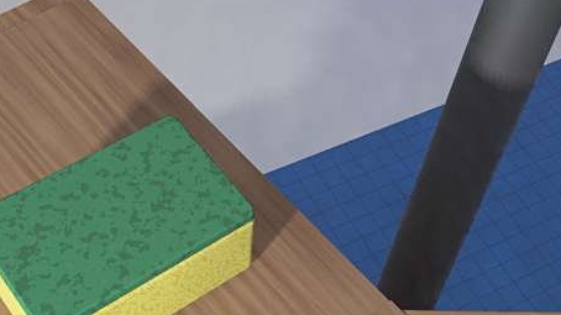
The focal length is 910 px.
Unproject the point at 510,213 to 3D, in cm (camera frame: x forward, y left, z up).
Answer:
(99.4, -25.4, -6.1)

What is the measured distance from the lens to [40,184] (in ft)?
1.10

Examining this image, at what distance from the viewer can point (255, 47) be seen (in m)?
2.05

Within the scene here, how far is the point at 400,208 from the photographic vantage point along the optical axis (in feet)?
3.25

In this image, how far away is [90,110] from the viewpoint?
41.1cm

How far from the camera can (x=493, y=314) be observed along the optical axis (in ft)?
1.19

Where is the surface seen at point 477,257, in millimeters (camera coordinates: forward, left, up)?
(957, -209, -106)

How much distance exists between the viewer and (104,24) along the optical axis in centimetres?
44.4

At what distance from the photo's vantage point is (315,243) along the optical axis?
1.235 ft

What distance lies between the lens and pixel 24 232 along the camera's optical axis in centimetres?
32.4

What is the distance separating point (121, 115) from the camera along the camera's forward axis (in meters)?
0.41

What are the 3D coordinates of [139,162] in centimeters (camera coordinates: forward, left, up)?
(34.5, 5.3, -0.2)
